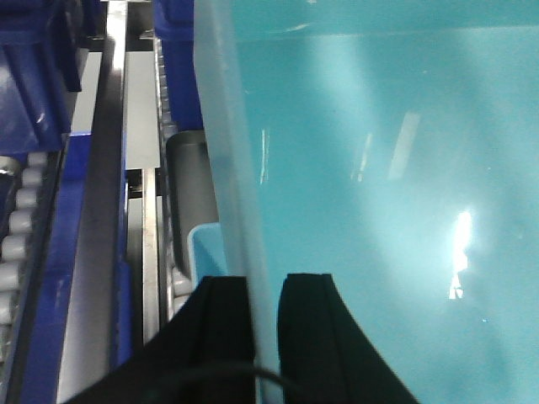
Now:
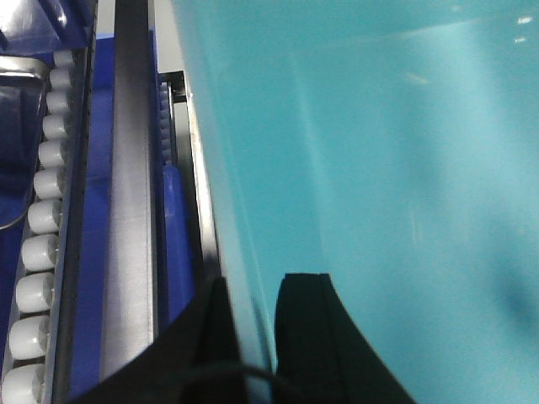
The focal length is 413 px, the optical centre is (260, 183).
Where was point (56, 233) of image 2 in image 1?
[10, 325]
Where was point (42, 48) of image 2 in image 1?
[18, 149]
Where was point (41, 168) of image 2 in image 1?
[3, 261]
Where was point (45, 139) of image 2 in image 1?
[9, 233]
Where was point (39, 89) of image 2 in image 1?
[8, 185]
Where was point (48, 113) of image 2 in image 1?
[15, 208]
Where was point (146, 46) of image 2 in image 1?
[118, 154]
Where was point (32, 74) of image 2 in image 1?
[5, 171]
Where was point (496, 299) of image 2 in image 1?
hidden
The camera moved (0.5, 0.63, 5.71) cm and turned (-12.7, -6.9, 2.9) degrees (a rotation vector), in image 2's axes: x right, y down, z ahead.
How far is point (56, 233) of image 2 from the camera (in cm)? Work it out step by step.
Match in image 1: (10, 325)
Lens distortion: small
With the camera's turn undone = (10, 325) rotated by (12.7, 6.9, -2.9) degrees = (88, 233)
Shift in x = 88 - 56 = 32 px
Pixels from centre = 88 - 260 = -172 px
Depth = (focal length * move right - pixels from centre * move ahead) / shift = (413 * 0.5 - (-172) * 5.71) / 32 = (206.5 - (-982.12)) / 32 = 1188.62 / 32 = 37.1 cm
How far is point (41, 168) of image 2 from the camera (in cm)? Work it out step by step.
Match in image 1: (3, 261)
Lens distortion: small
With the camera's turn undone = (3, 261) rotated by (12.7, 6.9, -2.9) degrees = (73, 177)
Shift in x = 73 - 41 = 32 px
Pixels from centre = 73 - 260 = -187 px
Depth = (focal length * move right - pixels from centre * move ahead) / shift = (413 * 0.5 - (-187) * 5.71) / 32 = (206.5 - (-1067.77)) / 32 = 1274.27 / 32 = 39.8 cm
